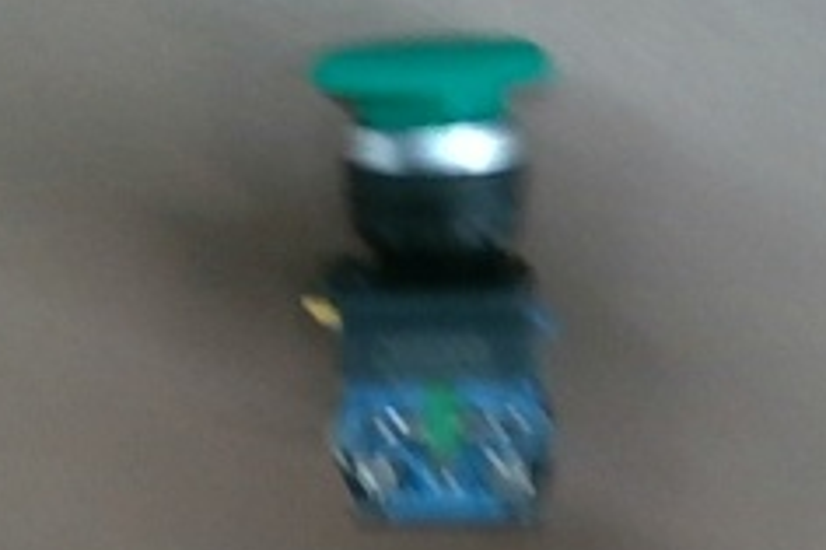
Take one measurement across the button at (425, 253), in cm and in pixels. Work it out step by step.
True size ≈ 7.7 cm
Edges: (423, 40), (428, 524)
Size in pixels = √((428 − 423)² + (524 − 40)²) = 484 px
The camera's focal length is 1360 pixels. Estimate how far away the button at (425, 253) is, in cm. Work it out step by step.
Distance from the camera = focal length × true size / size in pixels = 1360 × 7.7 / 484 = 21.6 cm
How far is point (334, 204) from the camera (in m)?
0.240
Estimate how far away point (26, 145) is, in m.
0.239
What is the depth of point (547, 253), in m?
0.241
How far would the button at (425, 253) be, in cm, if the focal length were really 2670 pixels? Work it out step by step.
Distance from the camera = focal length × true size / size in pixels = 2670 × 7.7 / 484 = 42.5 cm
